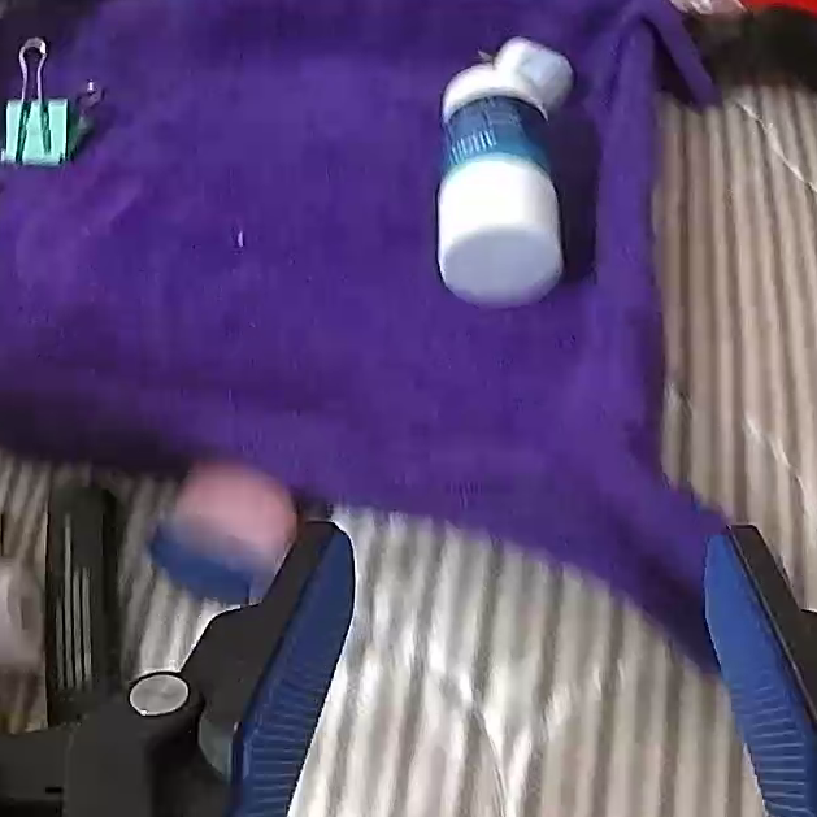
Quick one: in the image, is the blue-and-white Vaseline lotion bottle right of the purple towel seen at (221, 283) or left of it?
right
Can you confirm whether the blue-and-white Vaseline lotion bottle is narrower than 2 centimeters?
No.
